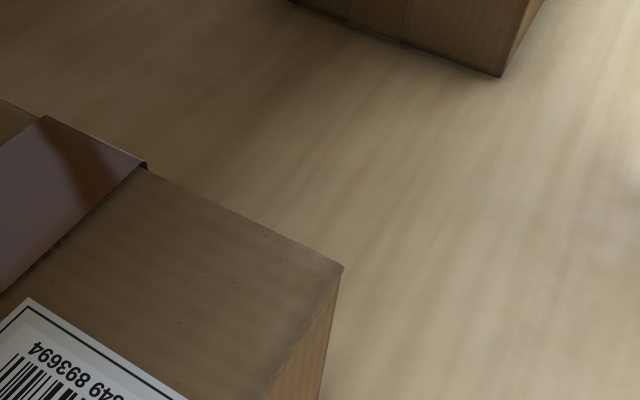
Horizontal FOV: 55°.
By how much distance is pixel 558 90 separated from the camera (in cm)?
47.7

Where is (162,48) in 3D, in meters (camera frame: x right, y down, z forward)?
(-0.121, -0.117, 0.473)

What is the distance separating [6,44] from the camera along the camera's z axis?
18.15 inches

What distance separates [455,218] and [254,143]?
0.141m

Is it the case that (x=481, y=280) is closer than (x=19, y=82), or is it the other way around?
(x=481, y=280)

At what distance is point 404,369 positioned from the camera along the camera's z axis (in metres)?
0.315

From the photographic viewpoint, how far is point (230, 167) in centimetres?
39.7

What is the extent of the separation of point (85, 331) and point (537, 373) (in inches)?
9.17

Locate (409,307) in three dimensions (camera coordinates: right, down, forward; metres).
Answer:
(0.049, 0.059, 0.339)

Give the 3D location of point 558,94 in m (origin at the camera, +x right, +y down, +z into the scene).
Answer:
(0.184, -0.081, 0.474)

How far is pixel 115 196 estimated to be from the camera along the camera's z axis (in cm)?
22.1

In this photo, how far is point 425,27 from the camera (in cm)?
48.0

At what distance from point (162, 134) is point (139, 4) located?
159mm

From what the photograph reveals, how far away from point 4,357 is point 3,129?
0.101 meters

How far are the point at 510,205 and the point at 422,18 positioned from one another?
0.171 meters

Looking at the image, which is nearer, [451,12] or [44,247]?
[44,247]

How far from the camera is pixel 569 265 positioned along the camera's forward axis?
0.367 metres

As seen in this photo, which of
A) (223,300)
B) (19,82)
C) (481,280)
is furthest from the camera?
(19,82)

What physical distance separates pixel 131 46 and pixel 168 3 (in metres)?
0.065

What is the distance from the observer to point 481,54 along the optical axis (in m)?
0.472

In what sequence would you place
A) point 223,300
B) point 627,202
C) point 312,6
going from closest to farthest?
point 223,300
point 627,202
point 312,6

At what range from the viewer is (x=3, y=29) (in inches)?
18.61

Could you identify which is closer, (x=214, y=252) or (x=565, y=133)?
(x=214, y=252)
